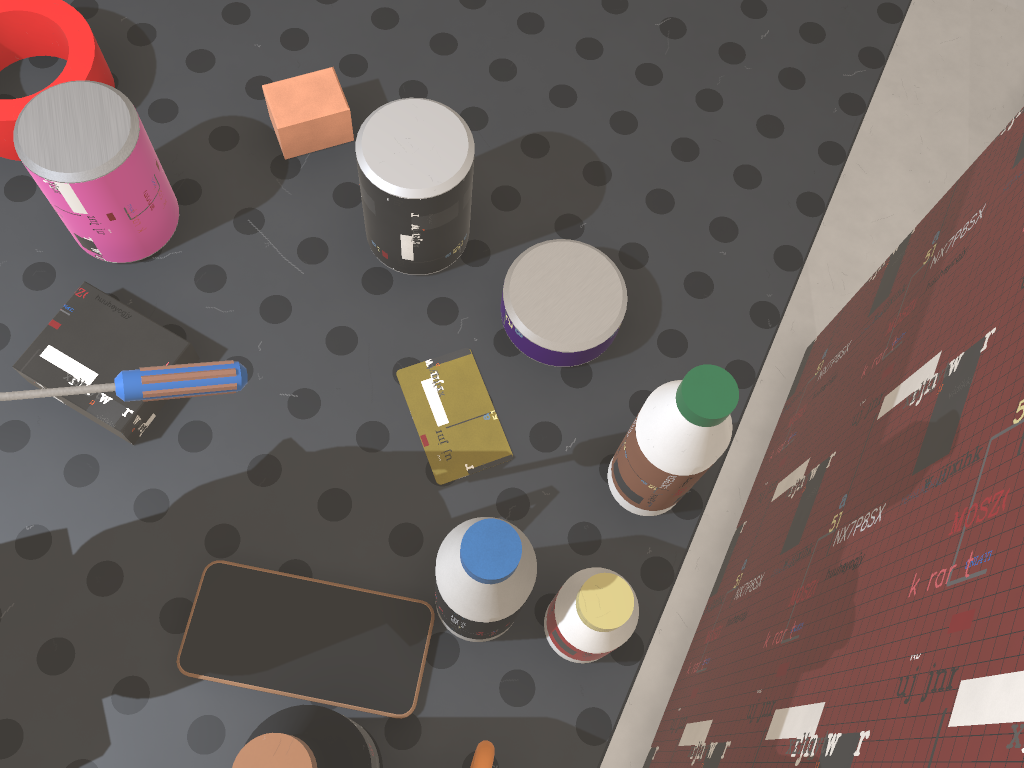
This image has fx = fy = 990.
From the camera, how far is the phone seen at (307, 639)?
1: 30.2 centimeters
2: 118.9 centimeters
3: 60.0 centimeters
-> 3
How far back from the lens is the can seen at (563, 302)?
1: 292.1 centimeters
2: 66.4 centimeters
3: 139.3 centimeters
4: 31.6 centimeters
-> 2
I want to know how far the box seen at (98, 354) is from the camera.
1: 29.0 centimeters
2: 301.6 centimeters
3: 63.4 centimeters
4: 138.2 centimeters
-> 3
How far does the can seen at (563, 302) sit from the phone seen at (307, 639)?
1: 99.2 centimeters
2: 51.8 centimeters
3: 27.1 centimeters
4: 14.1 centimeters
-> 3
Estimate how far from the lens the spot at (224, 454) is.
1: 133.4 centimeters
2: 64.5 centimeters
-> 2
